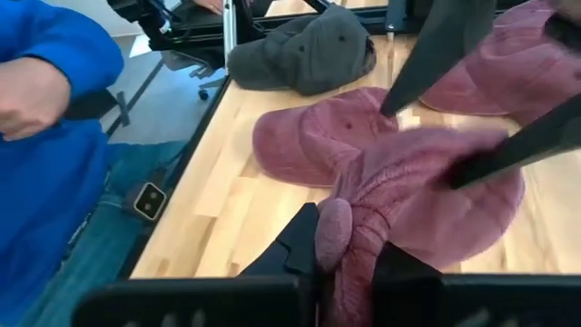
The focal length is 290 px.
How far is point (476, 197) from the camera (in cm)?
13.8
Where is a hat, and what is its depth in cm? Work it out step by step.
Position in the image: (310, 137)
Opposite edges: (257, 160), (397, 123)
Apparent span = √((397 - 257)² + (160 - 123)²) = 145 px
True span ≈ 21.5 cm
Distance = focal length × true span / apparent span = 290 × 21.5 / 145 = 43.0 cm
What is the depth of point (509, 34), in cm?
40.0
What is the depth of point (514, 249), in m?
0.314
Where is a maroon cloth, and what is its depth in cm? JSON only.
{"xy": [515, 78], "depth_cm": 38.3}
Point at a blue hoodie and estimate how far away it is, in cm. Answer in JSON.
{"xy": [53, 163], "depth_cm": 51.1}
